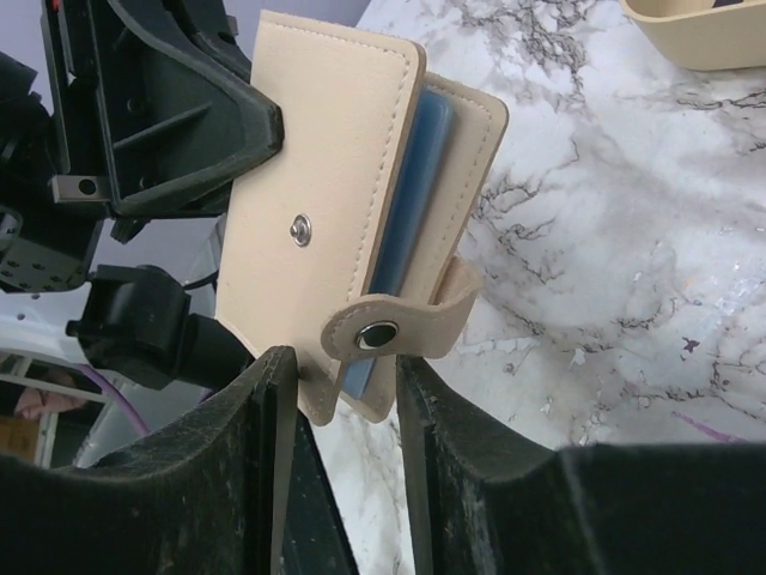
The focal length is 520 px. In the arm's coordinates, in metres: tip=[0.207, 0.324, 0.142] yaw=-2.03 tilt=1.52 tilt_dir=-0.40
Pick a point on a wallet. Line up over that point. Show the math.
Wallet: at (344, 77)
Where the gripper would land: (345, 356)
Error right in the picture ≈ 0.046 m
Error up in the picture ≈ 0.044 m
Picture right, in the arm's axes = (cos(yaw), sin(yaw)) = (cos(-2.03), sin(-2.03)) = (-0.443, -0.896)
Picture up, in the arm's axes = (-sin(yaw), cos(yaw)) = (0.896, -0.443)
Move = error right · picture right + error up · picture up = 0.046 · (-0.443, -0.896) + 0.044 · (0.896, -0.443) = (0.019, -0.061) m
Target = tip + move = (0.207, 0.324) + (0.019, -0.061) = (0.226, 0.263) m
Length of the move = √(0.019² + (-0.061)²) = 0.064 m
Lined up before moving (within 0.02 m)? 0.064 ≥ 0.02, so no
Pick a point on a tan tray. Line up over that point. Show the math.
Tan tray: at (757, 32)
Where the gripper would land: (345, 356)
Error right in the picture ≈ 0.125 m
Error up in the picture ≈ 0.117 m
Picture right, in the arm's axes = (cos(yaw), sin(yaw)) = (cos(-2.03), sin(-2.03)) = (-0.443, -0.896)
Picture up, in the arm's axes = (-sin(yaw), cos(yaw)) = (0.896, -0.443)
Move = error right · picture right + error up · picture up = 0.125 · (-0.443, -0.896) + 0.117 · (0.896, -0.443) = (0.049, -0.164) m
Target = tip + move = (0.207, 0.324) + (0.049, -0.164) = (0.256, 0.160) m
Length of the move = √(0.049² + (-0.164)²) = 0.171 m
Lined up before moving (within 0.02 m)? 0.171 ≥ 0.02, so no
